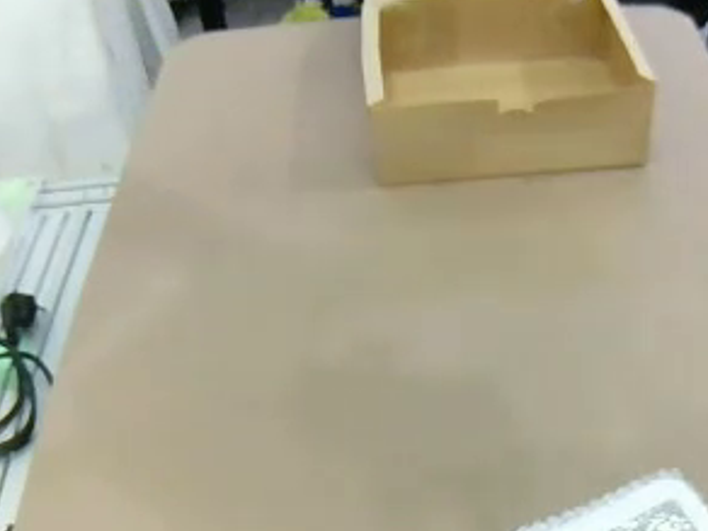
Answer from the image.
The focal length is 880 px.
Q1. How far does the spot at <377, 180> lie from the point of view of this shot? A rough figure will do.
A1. 78 cm.

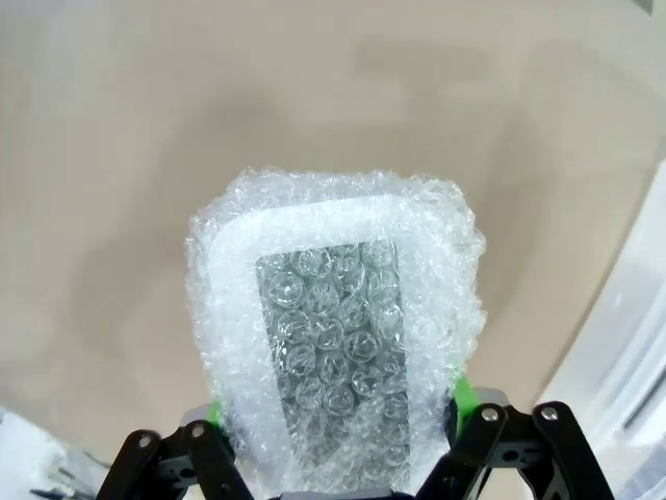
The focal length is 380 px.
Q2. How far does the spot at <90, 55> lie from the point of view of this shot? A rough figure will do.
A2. 19 cm.

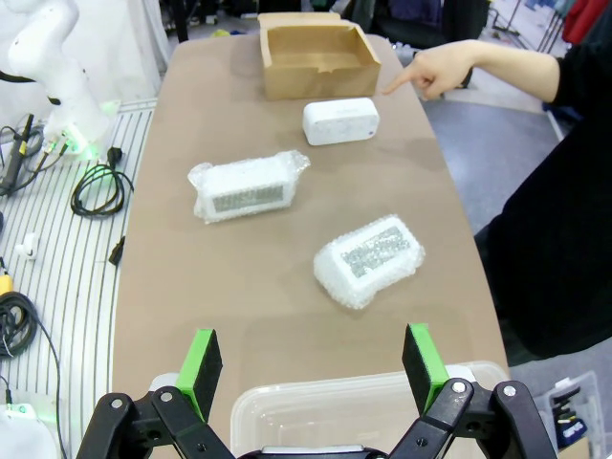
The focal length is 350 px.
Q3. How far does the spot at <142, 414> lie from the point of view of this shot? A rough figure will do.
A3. 9 cm.

